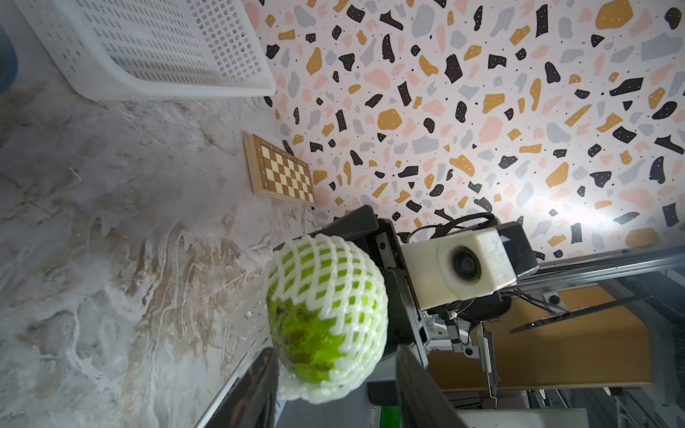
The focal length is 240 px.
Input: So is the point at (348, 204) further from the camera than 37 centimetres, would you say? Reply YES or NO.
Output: YES
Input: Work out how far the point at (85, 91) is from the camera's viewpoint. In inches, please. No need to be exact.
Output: 11 inches or so.
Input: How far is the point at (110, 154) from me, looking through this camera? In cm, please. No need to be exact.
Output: Looks like 29 centimetres.
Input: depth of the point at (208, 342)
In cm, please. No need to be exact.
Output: That's 34 centimetres.
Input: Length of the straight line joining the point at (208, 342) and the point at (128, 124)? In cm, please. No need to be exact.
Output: Looks like 30 centimetres.
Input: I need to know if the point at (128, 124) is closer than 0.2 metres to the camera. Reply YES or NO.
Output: NO
